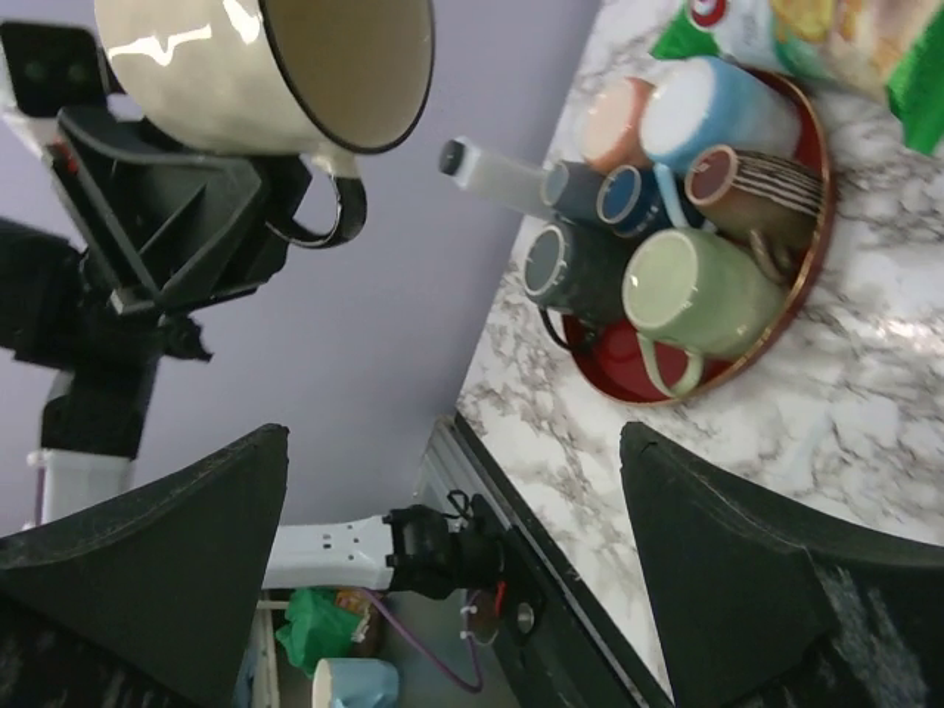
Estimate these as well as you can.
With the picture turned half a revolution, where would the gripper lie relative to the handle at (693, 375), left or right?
right
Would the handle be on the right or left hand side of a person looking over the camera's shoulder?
right
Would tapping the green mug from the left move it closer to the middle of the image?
no
